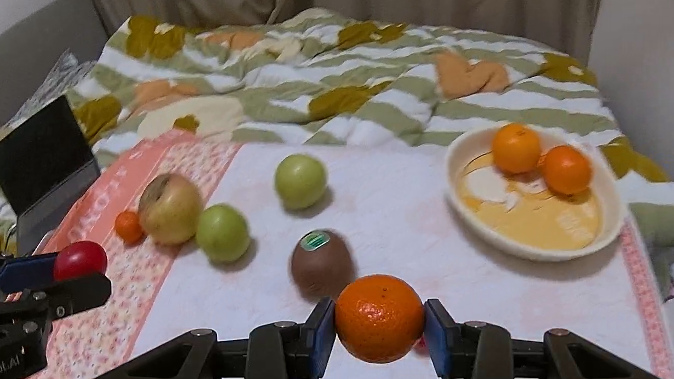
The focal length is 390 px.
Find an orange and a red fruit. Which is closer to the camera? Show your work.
Orange: at (378, 312), depth ≈ 12.7 cm
Red fruit: at (80, 259), depth ≈ 15.0 cm
Depths: 12.7 < 15.0
Closer to the camera: orange
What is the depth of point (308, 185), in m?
0.364
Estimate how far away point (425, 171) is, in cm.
42.5
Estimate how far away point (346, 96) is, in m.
0.851
